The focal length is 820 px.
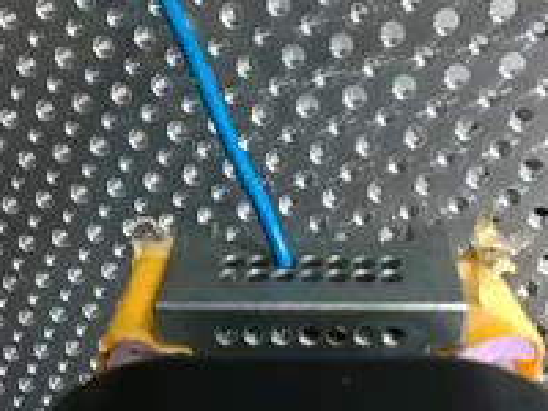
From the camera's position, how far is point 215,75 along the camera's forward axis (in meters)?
0.325

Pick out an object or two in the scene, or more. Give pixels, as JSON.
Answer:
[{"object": "blue cable", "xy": [195, 64]}, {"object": "grey metal connector", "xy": [305, 294]}]

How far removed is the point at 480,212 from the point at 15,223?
0.213 meters

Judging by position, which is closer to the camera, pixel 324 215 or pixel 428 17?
pixel 428 17

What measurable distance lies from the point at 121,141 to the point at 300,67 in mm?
87

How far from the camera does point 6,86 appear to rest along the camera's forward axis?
359 mm

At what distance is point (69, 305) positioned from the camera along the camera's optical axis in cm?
39.5

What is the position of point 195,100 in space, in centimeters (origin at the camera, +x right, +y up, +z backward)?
(-3.1, 4.2, -33.3)

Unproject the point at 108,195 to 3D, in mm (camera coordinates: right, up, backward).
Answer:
(-72, 4, -363)

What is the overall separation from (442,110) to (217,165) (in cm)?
9.5

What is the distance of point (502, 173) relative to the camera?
11.82 inches

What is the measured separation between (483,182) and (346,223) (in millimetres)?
57

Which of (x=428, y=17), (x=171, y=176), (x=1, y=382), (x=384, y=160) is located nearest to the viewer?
(x=428, y=17)

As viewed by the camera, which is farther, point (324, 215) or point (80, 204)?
point (80, 204)

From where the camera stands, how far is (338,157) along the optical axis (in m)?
0.320

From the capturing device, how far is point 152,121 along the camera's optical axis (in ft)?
1.123

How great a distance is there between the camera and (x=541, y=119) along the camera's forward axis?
0.288 meters

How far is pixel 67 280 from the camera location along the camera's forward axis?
39.0cm
